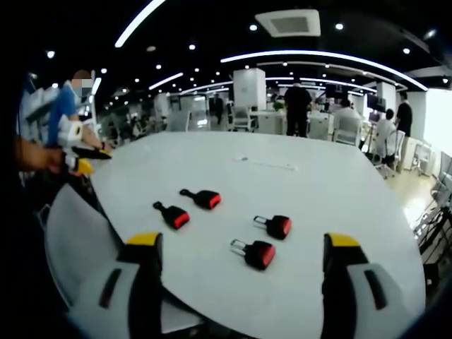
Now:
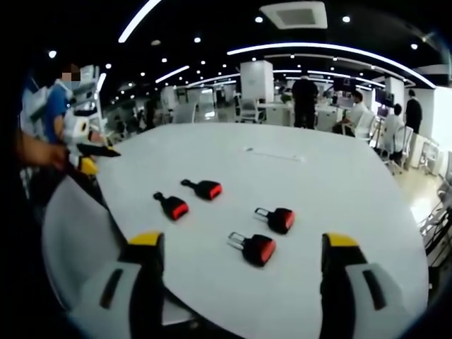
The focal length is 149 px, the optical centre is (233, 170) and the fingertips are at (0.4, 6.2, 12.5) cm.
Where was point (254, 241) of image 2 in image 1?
[255, 247]
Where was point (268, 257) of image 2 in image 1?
[268, 261]
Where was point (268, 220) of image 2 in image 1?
[267, 227]
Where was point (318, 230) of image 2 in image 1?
[314, 235]
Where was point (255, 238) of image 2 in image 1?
[256, 244]
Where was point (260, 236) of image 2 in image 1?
[261, 242]
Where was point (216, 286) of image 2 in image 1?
[220, 290]
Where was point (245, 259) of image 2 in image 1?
[247, 264]
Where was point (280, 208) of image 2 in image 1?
[277, 216]
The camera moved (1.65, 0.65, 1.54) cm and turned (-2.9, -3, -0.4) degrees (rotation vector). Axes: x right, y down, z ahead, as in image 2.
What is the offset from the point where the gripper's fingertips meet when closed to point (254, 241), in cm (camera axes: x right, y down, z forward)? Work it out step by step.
Match in image 1: (255, 247)
Lens distortion: small
Corrected for the turn = (255, 247) rotated by (2.9, 3, 0.4) degrees = (262, 238)
Disparity in x = 262 - 254 = 8 px, too small to triangulate
Depth by eye ≈ 23.6 cm
Right of the camera ≈ 3.6 cm
Down from the camera ≈ 12.3 cm
Offset = (right, down, depth) - fingertips = (3.6, 12.3, 23.6) - (0.4, 6.2, 12.5) = (3.2, 6.1, 11.1) cm
Between the fingers? no
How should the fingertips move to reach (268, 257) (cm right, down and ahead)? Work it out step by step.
Match in image 1: (268, 261)
Lens distortion: too large to triangulate
Depth by eye ≈ 21.7 cm
Right of the camera ≈ 5.8 cm
Down from the camera ≈ 14.7 cm
Offset = (right, down, depth) - fingertips = (5.8, 14.7, 21.7) - (0.4, 6.2, 12.5) = (5.4, 8.5, 9.2) cm
Between the fingers? no
